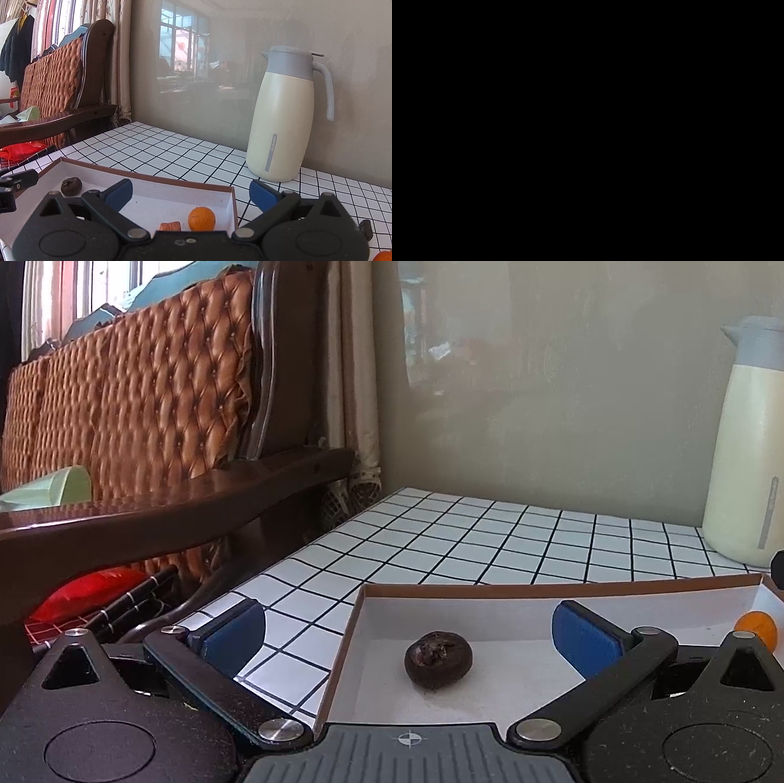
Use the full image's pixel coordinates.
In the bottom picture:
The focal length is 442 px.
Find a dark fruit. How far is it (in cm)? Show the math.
Location: (438, 661)
Edge pixels: (406, 673), (470, 645)
Size in pixels = √((470 - 406)² + (673 - 645)²) = 70 px
Physical size ≈ 4.3 cm
Distance = focal length · physical size / size in pixels = 442 · 4.3 / 70 = 27.2 cm
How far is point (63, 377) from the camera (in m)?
0.859
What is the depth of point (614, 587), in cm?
28.4
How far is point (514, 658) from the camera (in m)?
0.277
